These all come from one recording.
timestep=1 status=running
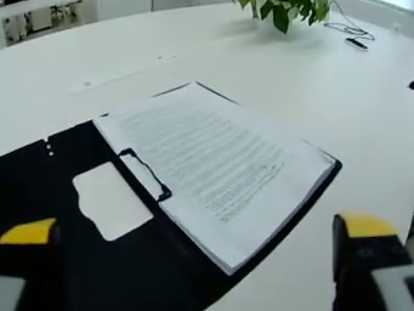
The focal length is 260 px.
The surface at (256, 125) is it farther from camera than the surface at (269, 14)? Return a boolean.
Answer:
False
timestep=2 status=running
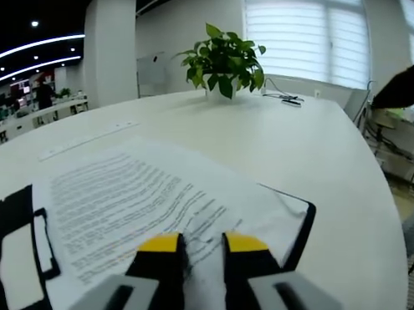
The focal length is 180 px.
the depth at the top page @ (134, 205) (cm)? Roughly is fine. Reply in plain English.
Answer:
The top page @ (134, 205) sits about 15 cm away.
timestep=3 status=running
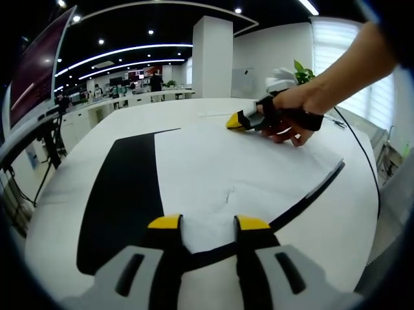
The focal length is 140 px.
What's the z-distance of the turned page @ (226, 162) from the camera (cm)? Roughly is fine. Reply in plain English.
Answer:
About 20 cm.
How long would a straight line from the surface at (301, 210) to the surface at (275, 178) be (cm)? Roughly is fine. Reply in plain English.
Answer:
Somewhere around 6 cm.
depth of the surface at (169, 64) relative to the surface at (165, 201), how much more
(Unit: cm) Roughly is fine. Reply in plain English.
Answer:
Depth difference is 544 cm.
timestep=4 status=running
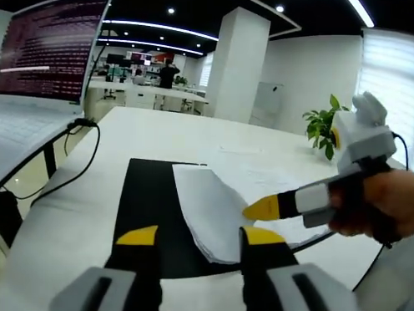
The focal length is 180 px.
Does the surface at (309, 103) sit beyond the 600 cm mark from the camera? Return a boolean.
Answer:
False
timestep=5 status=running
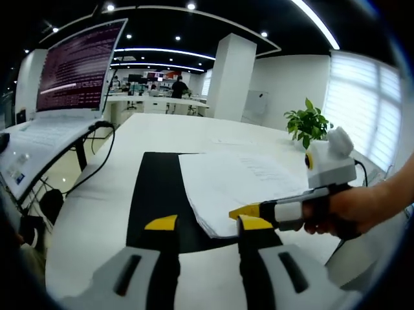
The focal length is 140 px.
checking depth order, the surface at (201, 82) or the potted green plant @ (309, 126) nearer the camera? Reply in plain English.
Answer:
The closer one is the potted green plant @ (309, 126).
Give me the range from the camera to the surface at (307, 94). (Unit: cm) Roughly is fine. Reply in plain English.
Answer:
Looks like 204 cm.
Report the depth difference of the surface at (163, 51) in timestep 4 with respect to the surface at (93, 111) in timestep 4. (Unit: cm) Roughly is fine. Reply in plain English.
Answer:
It's 291 cm deeper.
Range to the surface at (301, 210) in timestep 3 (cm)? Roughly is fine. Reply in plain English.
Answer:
It's 12 cm away.
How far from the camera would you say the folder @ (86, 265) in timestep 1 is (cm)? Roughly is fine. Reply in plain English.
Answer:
Roughly 21 cm from the viewpoint.
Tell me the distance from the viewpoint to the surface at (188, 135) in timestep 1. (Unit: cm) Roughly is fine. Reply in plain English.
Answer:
It's roughly 35 cm from the lens.
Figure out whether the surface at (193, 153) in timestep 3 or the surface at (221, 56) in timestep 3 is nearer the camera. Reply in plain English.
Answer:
The closer one is the surface at (193, 153) in timestep 3.
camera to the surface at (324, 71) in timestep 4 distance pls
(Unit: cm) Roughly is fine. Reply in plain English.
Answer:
Roughly 227 cm from the viewpoint.
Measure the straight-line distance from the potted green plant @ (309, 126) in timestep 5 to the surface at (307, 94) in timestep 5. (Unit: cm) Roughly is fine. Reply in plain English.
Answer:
Best guess: 214 cm.
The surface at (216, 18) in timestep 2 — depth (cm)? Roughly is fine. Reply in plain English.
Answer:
211 cm or so.
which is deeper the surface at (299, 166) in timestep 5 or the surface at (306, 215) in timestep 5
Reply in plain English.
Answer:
Farther: the surface at (299, 166) in timestep 5
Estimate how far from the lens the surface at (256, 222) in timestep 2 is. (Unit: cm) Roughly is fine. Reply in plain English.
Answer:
Looks like 13 cm.
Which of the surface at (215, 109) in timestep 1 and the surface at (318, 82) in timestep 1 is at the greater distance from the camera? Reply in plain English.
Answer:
Farther: the surface at (318, 82) in timestep 1
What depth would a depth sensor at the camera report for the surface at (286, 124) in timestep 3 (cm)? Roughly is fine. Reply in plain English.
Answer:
24 cm or so.
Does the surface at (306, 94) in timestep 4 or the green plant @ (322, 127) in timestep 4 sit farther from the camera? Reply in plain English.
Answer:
Farther: the surface at (306, 94) in timestep 4
